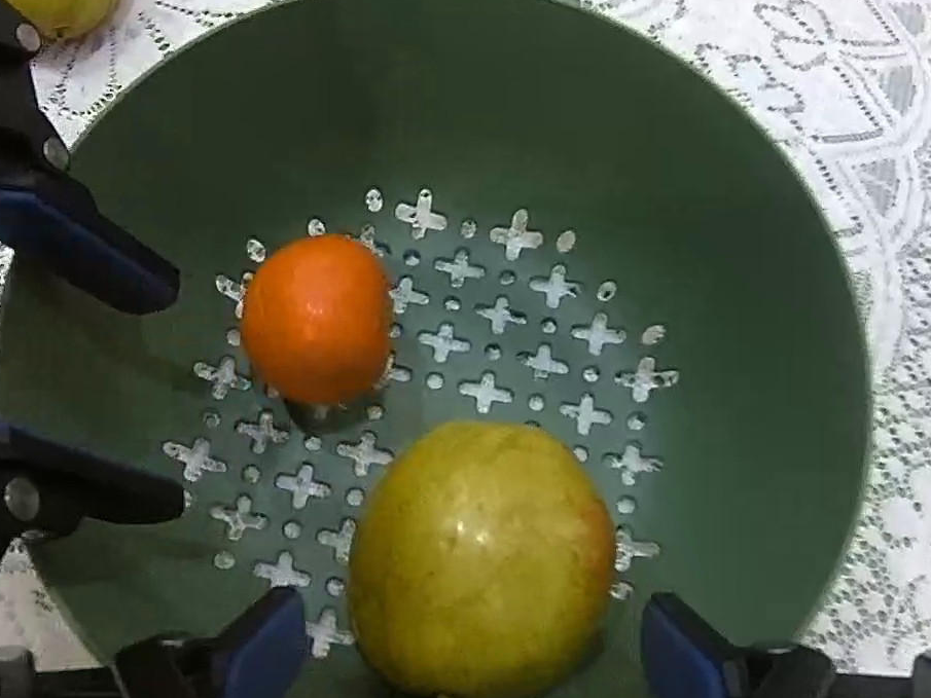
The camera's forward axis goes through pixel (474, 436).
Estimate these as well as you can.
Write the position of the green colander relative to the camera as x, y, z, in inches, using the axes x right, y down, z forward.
(1.8, -2.0, 9.4)

